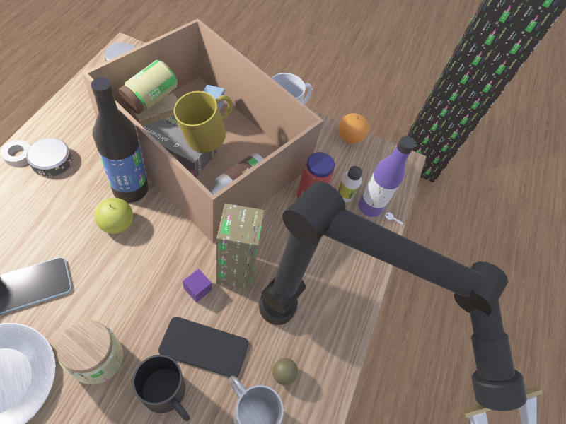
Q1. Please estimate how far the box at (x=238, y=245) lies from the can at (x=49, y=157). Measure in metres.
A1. approximately 0.503 m

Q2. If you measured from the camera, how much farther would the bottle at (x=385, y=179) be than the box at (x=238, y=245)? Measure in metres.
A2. approximately 0.170 m

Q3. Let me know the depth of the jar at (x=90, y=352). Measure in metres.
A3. approximately 0.695 m

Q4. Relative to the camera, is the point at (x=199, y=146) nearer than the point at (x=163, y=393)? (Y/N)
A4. N

